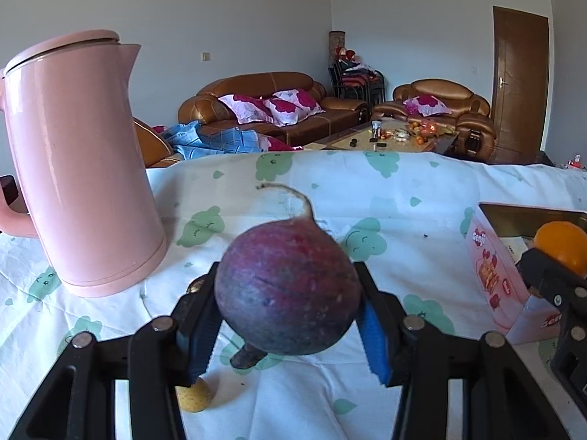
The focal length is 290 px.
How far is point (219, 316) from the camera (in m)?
0.094
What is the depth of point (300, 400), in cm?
14.0
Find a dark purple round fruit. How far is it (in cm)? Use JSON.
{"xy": [286, 292], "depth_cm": 7.7}
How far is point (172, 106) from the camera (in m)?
2.445
